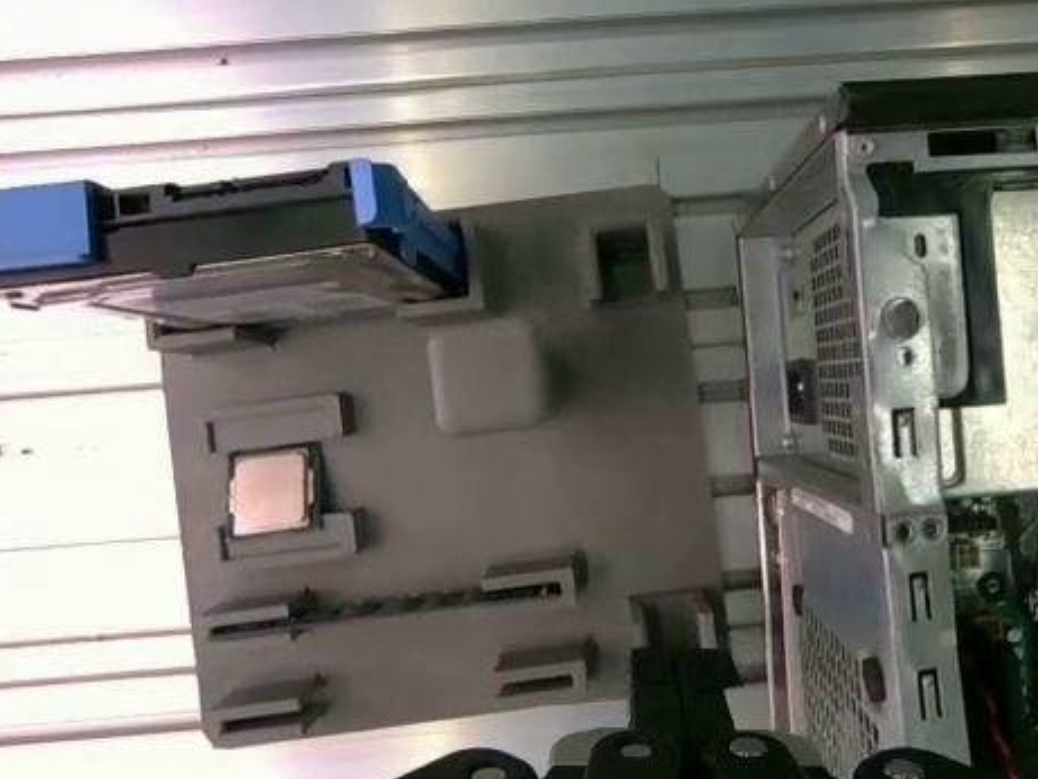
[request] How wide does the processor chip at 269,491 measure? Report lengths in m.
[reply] 0.033 m
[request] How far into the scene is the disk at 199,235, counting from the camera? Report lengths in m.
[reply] 0.223 m
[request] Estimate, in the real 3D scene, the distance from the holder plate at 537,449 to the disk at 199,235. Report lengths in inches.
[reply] 7.0 in
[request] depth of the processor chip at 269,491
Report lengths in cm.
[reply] 35.6 cm
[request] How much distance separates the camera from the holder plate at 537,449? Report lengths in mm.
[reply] 370 mm
